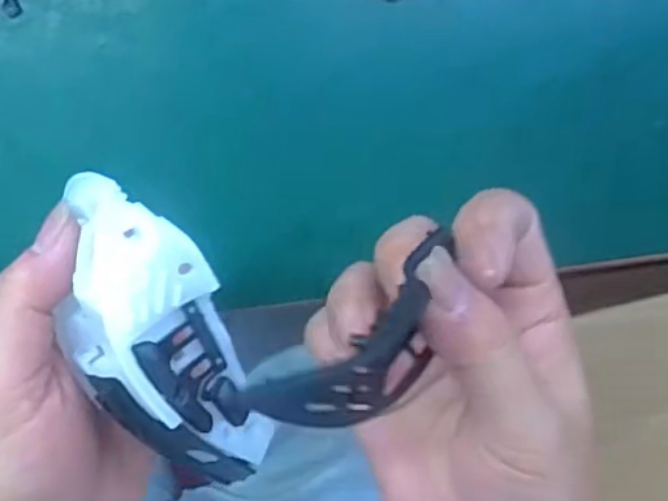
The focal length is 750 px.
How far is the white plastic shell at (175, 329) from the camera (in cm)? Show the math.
Endpoints: (85, 171), (210, 484)
Actual size ≈ 10.6 cm
Size in pixels = √((210 - 85)² + (484 - 171)²) = 337 px
Distance from the camera = focal length · actual size / size in pixels = 750 · 10.6 / 337 = 23.6 cm
